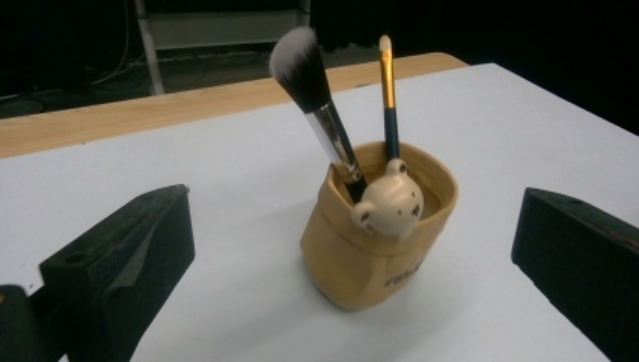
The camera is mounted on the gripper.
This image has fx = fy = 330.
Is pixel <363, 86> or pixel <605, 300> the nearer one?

pixel <605, 300>

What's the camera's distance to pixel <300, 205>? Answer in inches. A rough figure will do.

10 inches

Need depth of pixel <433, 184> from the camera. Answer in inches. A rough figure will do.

8 inches

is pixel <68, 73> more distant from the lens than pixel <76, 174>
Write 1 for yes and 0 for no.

1

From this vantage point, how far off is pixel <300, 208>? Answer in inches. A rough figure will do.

10 inches

